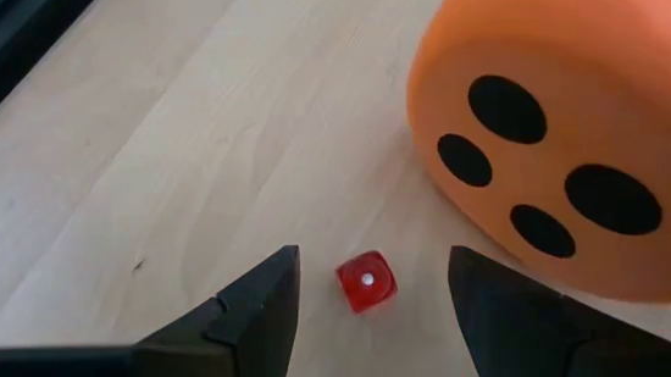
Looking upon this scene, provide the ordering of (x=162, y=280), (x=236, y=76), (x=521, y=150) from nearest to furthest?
(x=521, y=150), (x=162, y=280), (x=236, y=76)

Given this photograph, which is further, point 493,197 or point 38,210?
point 38,210

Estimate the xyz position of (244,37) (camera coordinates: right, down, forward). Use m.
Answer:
(-0.033, -0.056, 0.147)

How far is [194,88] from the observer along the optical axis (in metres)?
0.14

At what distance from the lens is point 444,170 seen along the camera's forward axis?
111mm

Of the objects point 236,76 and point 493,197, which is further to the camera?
point 236,76

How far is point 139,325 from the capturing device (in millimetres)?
113

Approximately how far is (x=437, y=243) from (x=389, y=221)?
0.02m

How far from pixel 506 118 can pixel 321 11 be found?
98mm

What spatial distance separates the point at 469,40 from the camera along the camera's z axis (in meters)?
0.07

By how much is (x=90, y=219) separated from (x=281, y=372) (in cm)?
8.0

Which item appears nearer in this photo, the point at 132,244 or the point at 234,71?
the point at 132,244

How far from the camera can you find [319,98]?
0.14 meters

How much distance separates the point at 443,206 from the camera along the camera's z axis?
5.04 inches

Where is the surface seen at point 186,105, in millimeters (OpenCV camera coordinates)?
(-51, -28, 137)

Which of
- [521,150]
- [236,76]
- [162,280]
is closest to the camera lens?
[521,150]

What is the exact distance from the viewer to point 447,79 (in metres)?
0.09

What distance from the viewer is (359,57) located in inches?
5.74

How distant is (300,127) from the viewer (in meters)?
0.14

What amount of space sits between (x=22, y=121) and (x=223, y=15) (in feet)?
0.25

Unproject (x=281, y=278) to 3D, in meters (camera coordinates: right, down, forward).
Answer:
(-0.011, 0.019, 0.084)

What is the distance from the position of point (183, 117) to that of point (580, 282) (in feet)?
0.43

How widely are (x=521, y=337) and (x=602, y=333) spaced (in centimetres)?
1.4
